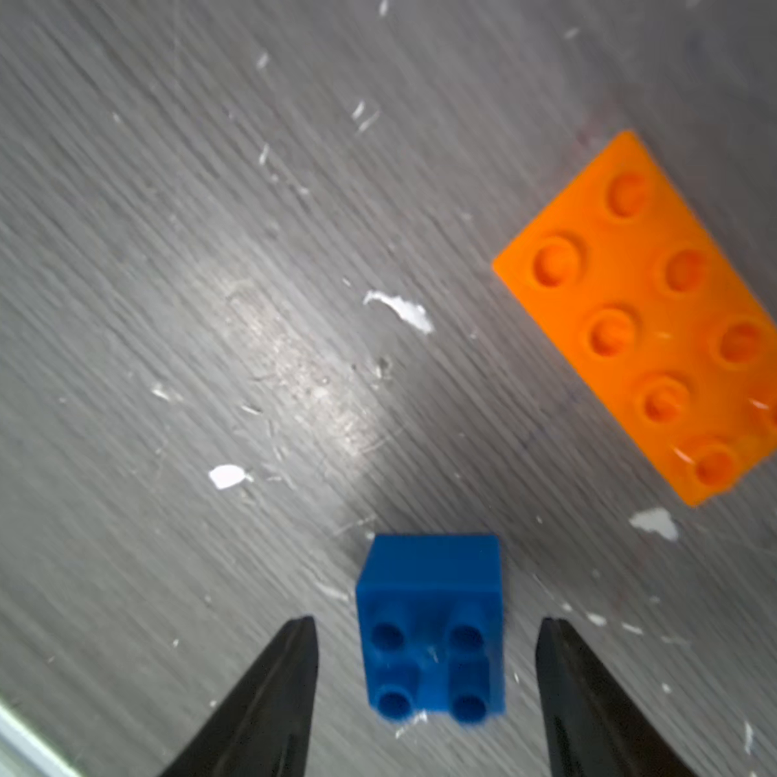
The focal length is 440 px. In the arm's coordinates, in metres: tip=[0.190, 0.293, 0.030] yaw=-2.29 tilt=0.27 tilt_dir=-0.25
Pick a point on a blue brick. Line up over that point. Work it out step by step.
Blue brick: at (430, 633)
Where the gripper would land: (445, 638)
Gap right in the image ≈ -0.002 m
Gap up in the image ≈ 0.004 m
Image right, in the arm's axes = (cos(yaw), sin(yaw)) = (cos(-2.29), sin(-2.29)) = (-0.659, -0.752)
Image up, in the arm's axes = (-sin(yaw), cos(yaw)) = (0.752, -0.659)
Move = gap right · image right + gap up · image up = -0.002 · (-0.659, -0.752) + 0.004 · (0.752, -0.659) = (0.004, -0.001) m
Goal = tip + move = (0.190, 0.293) + (0.004, -0.001) = (0.194, 0.292) m
Distance to move = √(0.004² + (-0.001)²) = 0.004 m
Lined up to begin with (within 0.02 m)? 0.004 < 0.02, so yes
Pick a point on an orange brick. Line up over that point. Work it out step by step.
Orange brick: at (663, 316)
Where the gripper would land: (445, 638)
Gap right in the image ≈ 0.039 m
Gap up in the image ≈ 0.065 m
Image right, in the arm's axes = (cos(yaw), sin(yaw)) = (cos(-2.29), sin(-2.29)) = (-0.659, -0.752)
Image up, in the arm's axes = (-sin(yaw), cos(yaw)) = (0.752, -0.659)
Move = gap right · image right + gap up · image up = 0.039 · (-0.659, -0.752) + 0.065 · (0.752, -0.659) = (0.023, -0.072) m
Goal = tip + move = (0.190, 0.293) + (0.023, -0.072) = (0.213, 0.221) m
Distance to move = √(0.023² + (-0.072)²) = 0.076 m
Lined up to begin with (within 0.02 m)? 0.076 ≥ 0.02, so no
